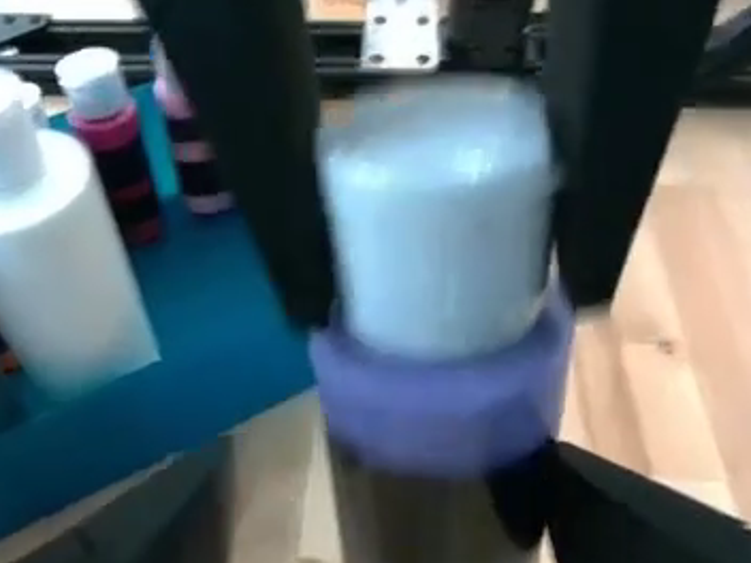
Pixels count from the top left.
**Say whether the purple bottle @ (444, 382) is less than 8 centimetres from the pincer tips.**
yes

